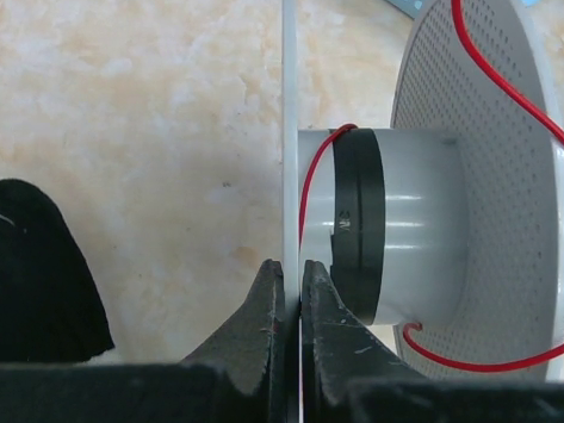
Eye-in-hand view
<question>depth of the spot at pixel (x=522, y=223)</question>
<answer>0.138 m</answer>
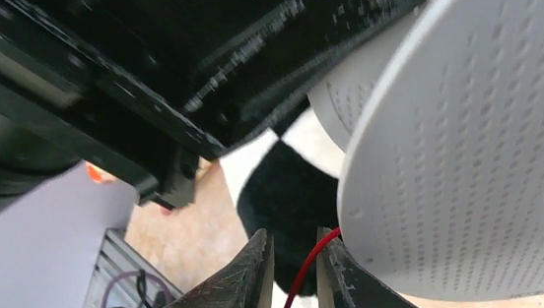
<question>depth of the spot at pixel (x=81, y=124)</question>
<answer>0.122 m</answer>
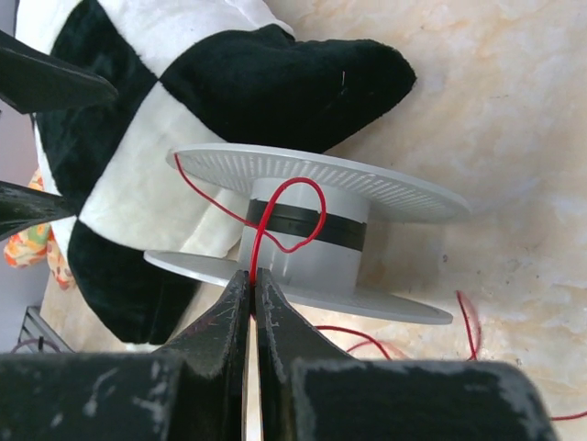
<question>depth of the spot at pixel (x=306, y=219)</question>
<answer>0.234 m</answer>
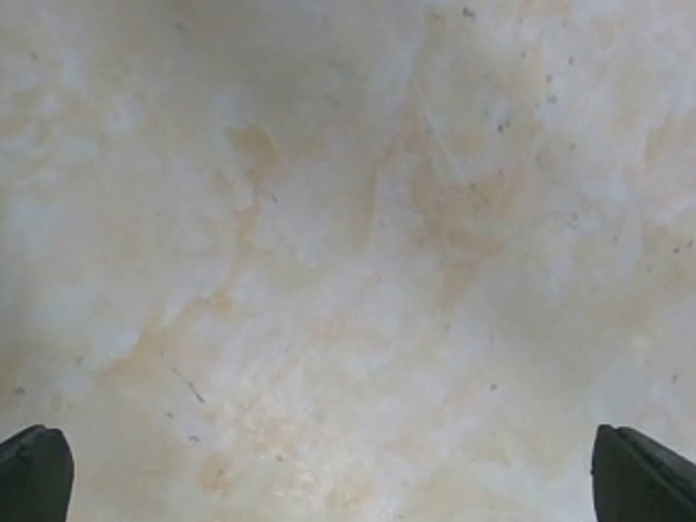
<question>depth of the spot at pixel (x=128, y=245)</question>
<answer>0.308 m</answer>
